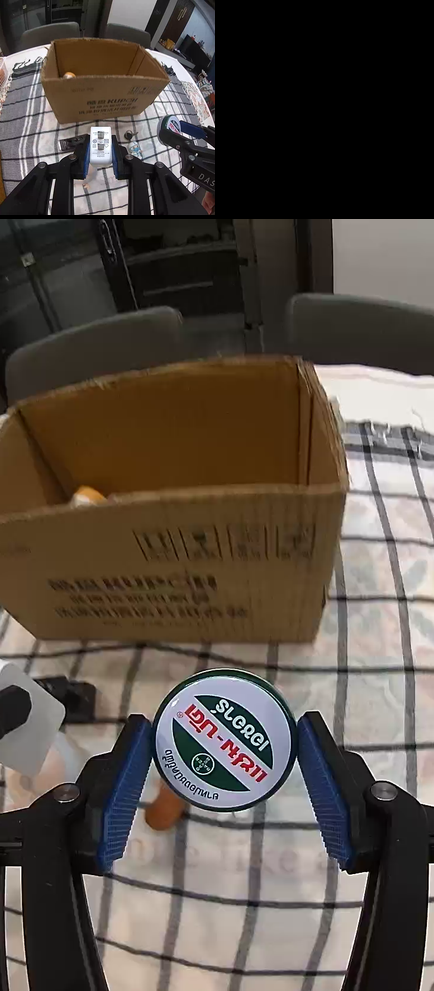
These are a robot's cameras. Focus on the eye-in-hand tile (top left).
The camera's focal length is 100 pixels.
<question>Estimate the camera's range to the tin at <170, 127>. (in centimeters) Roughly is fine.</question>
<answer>~13 cm</answer>
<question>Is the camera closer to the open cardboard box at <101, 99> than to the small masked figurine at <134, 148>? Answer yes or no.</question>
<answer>yes</answer>
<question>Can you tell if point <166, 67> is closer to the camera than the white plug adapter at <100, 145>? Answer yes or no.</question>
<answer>no</answer>
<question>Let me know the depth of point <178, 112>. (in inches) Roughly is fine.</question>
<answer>~14 in</answer>
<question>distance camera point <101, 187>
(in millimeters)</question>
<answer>~183 mm</answer>
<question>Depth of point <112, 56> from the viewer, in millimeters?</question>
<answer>~257 mm</answer>
